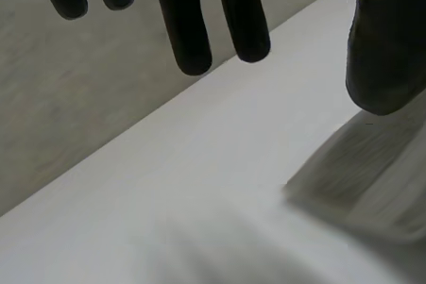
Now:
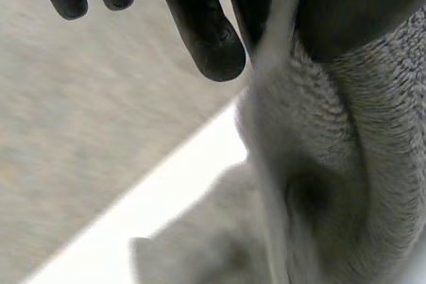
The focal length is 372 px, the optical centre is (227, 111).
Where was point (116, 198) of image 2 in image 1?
[86, 154]
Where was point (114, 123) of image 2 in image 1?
[89, 84]
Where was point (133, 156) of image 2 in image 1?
[105, 116]
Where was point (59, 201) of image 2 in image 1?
[32, 152]
